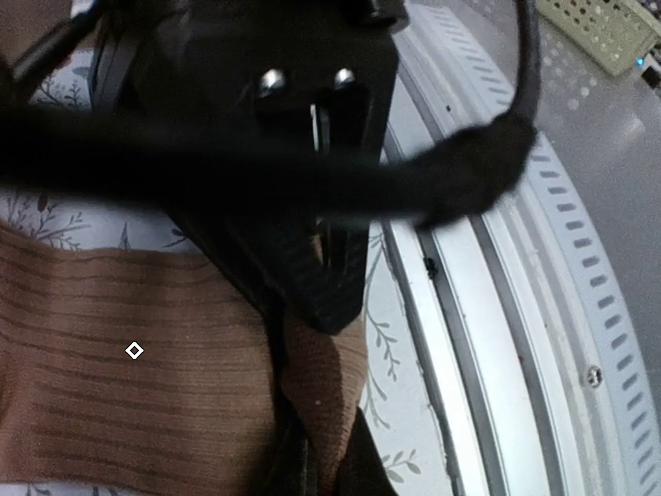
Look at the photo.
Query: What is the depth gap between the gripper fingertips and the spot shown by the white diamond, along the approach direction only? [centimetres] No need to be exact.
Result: 1
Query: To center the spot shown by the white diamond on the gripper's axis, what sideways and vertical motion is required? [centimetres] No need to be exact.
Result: left 6, then up 2
